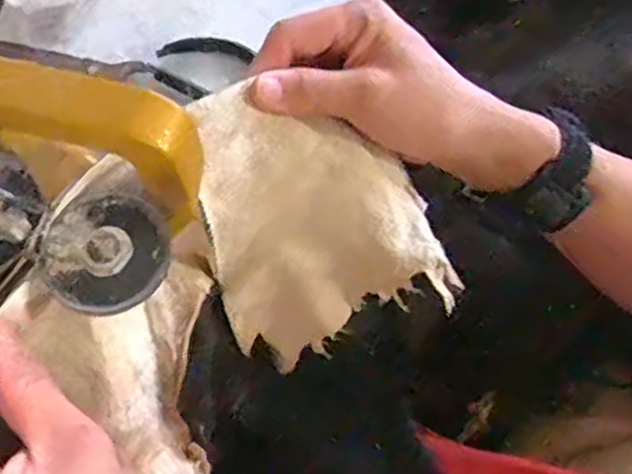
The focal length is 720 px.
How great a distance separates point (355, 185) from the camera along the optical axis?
358mm

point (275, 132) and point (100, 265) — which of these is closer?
point (100, 265)

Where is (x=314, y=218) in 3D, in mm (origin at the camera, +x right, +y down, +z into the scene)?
(-1, -9, 364)

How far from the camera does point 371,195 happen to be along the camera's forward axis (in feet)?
1.18

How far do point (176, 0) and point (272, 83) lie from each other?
0.25 m

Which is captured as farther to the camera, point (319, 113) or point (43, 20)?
point (43, 20)

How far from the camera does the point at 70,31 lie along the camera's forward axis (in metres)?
0.52

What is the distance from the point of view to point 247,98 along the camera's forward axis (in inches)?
13.35

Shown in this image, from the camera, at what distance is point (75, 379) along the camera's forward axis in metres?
0.30

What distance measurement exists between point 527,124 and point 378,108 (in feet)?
0.28

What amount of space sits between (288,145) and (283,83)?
0.03m

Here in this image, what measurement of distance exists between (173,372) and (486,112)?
0.670ft

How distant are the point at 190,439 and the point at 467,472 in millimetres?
262

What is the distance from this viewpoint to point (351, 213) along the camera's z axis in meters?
0.36

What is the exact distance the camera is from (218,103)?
1.091 feet

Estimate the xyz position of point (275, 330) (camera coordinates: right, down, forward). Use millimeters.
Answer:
(-21, 47, 370)

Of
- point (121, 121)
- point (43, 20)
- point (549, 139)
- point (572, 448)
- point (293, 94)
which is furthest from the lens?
point (572, 448)

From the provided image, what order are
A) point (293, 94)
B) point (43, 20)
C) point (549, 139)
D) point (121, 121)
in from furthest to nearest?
point (43, 20) > point (549, 139) > point (293, 94) > point (121, 121)

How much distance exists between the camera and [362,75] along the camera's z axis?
0.34 metres

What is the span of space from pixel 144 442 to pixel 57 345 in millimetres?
60

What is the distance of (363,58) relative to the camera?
0.35m

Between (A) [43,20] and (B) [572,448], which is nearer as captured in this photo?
(A) [43,20]

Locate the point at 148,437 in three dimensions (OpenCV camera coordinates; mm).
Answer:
(-75, 90, 323)
